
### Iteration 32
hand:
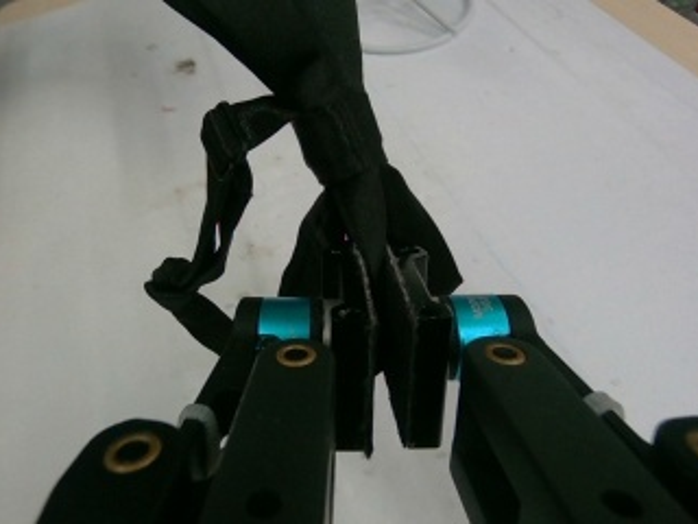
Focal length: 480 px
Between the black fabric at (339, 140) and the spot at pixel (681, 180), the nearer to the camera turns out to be the black fabric at (339, 140).

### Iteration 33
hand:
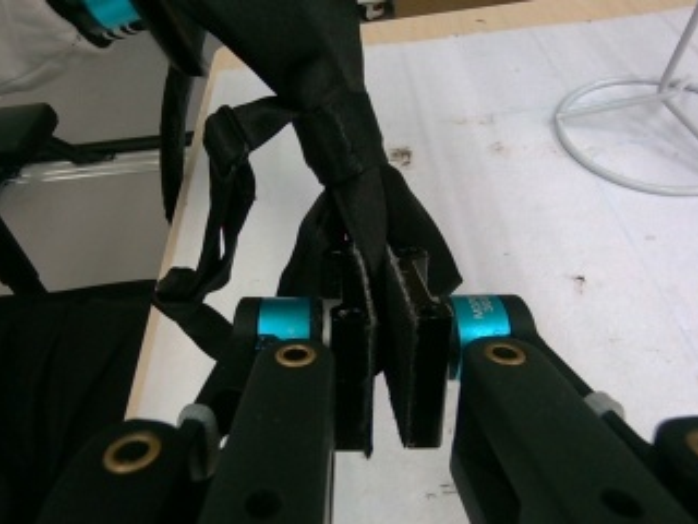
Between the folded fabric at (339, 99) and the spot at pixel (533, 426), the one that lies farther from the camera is the folded fabric at (339, 99).

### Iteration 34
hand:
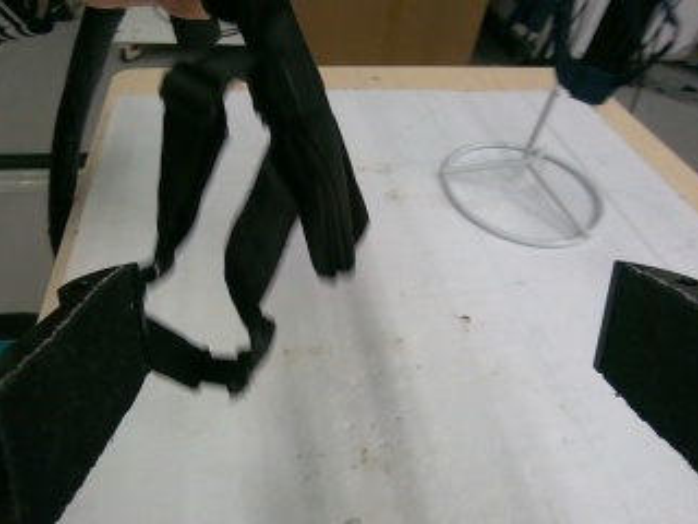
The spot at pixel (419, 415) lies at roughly 26.5 centimetres from the camera.
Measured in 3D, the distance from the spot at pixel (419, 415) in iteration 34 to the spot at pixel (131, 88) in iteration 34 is 42.4 centimetres.
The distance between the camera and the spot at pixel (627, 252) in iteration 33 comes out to 29.8 centimetres.
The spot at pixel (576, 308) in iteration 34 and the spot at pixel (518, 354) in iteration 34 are 6.5 centimetres apart.
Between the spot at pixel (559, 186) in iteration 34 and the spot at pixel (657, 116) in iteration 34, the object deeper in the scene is the spot at pixel (657, 116) in iteration 34.
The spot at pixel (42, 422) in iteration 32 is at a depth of 22.6 centimetres.
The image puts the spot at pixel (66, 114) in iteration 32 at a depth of 36.6 centimetres.
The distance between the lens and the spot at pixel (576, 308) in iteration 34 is 33.2 centimetres.
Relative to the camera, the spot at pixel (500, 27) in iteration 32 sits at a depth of 39.3 centimetres.
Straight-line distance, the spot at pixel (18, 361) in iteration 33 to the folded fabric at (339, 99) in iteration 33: 47.9 centimetres.
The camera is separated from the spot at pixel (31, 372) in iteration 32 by 24.2 centimetres.
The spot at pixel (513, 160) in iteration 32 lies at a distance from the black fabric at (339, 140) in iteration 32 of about 25.1 centimetres.
